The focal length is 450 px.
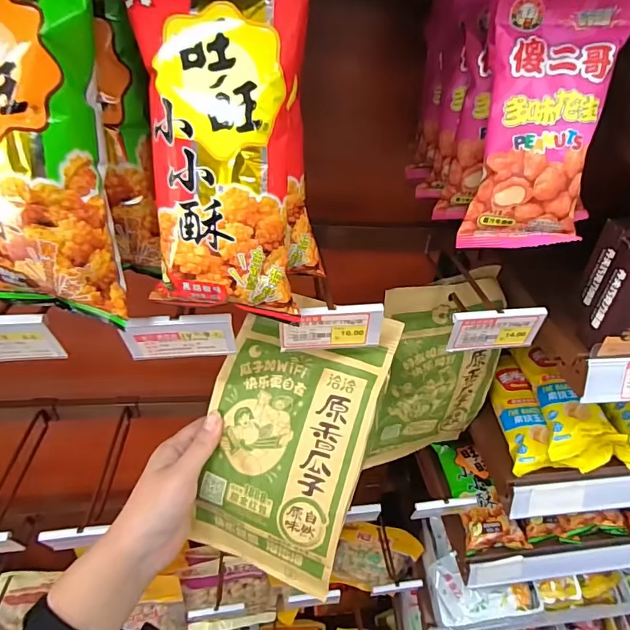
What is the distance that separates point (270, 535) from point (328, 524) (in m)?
0.058

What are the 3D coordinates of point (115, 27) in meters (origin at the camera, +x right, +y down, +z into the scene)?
(-0.114, -0.165, 0.287)

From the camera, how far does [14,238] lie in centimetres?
27.8

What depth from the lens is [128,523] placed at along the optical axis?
370 millimetres

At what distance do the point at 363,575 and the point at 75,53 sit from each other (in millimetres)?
964

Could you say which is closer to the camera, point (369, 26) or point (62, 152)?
point (62, 152)

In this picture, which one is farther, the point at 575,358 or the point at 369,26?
the point at 369,26

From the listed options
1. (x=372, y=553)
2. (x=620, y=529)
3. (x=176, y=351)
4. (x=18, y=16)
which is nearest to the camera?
(x=18, y=16)

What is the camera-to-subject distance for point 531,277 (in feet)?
1.587

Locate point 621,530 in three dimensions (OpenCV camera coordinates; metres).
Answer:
(0.456, 0.321, 0.606)

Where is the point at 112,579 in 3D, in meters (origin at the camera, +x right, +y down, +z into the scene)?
(-0.153, 0.206, 0.352)

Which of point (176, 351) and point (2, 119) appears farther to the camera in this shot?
point (176, 351)

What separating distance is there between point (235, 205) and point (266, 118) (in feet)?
0.166

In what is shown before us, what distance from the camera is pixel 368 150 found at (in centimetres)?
60.1

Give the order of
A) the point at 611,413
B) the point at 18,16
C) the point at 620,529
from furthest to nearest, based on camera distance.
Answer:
1. the point at 620,529
2. the point at 611,413
3. the point at 18,16

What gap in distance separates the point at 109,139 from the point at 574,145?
0.305 m

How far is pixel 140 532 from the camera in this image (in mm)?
362

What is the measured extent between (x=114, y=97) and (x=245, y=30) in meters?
0.099

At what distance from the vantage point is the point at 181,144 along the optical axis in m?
0.265

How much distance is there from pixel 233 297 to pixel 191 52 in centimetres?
13.6

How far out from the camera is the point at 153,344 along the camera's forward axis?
36.3 centimetres

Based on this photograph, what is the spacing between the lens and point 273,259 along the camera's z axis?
298 millimetres

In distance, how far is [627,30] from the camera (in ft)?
0.900
